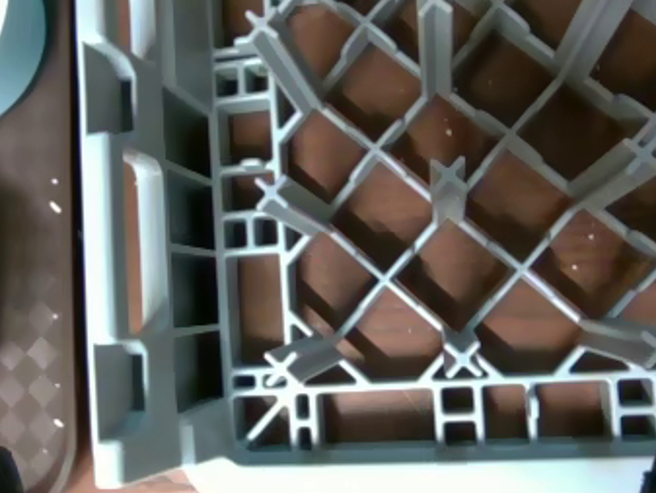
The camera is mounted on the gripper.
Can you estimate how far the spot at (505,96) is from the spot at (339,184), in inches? They're about 3.1 in apart.
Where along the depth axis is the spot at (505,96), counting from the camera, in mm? It's roughly 271 mm from the lens.
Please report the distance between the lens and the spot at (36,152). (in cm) Estimated at 30.9 cm.
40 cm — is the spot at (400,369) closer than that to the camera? Yep.
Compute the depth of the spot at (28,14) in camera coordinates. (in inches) Its depth is about 11.2 in.
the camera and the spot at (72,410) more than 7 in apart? Yep.
